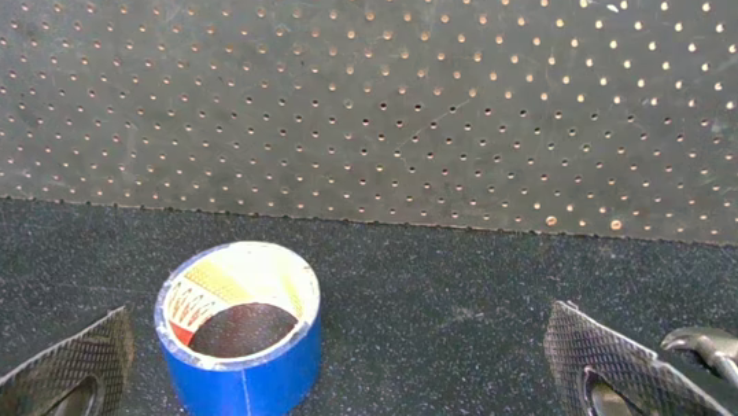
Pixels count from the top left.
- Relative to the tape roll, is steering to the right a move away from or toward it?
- away from
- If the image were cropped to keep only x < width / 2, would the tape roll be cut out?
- no
